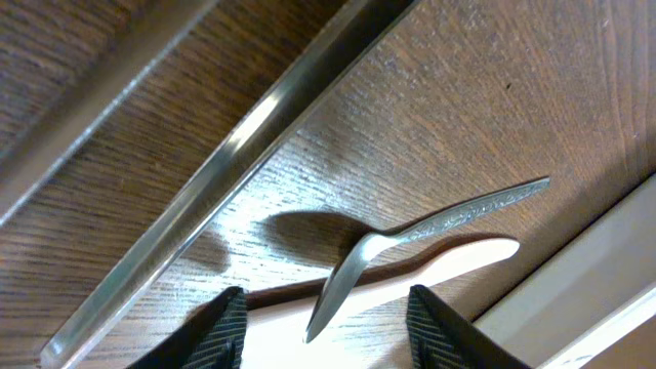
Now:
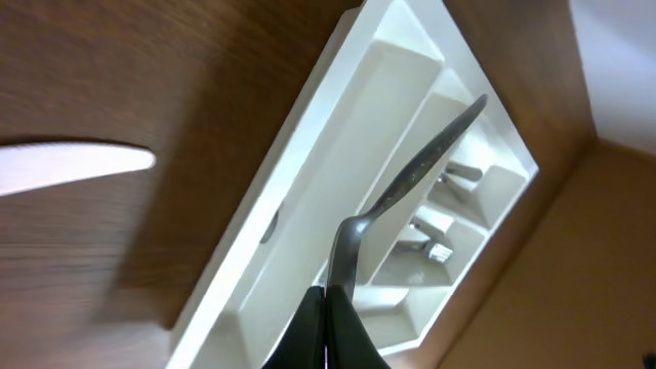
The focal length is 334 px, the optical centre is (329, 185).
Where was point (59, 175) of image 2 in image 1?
[458, 270]
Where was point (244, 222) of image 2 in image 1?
[582, 335]
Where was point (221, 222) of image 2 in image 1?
[496, 300]
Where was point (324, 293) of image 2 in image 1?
on the gripper
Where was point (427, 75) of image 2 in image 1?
out of view
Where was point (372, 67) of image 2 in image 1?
out of view
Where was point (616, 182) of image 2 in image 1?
out of view
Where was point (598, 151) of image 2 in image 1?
out of view
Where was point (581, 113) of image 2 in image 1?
out of view
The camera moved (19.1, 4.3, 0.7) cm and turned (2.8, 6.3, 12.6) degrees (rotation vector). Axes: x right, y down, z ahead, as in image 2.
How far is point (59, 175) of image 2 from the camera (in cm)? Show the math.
Same point in image 1: (458, 270)
Lens distortion: small
Without the rotation = (458, 270) rotated by (-2.8, -6.3, -12.6) degrees = (435, 258)
Disparity in x = 435 - 59 = 376 px
Pixels from centre = 435 - 329 = 106 px
Depth = (focal length * move right - pixels from centre * move ahead) / disparity = (334 * 19.1 - 106 * 0.7) / 376 = (6379.4 - 74.2) / 376 = 6305.2 / 376 = 16.8 cm
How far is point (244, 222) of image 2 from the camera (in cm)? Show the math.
Same point in image 1: (582, 335)
Lens distortion: small
Without the rotation = (582, 335) rotated by (-2.8, -6.3, -12.6) degrees = (558, 290)
Disparity in x = 558 - 244 = 314 px
Pixels from centre = 558 - 329 = 229 px
Depth = (focal length * move right - pixels from centre * move ahead) / disparity = (334 * 19.1 - 229 * 0.7) / 314 = (6379.4 - 160.3) / 314 = 6219.1 / 314 = 19.8 cm
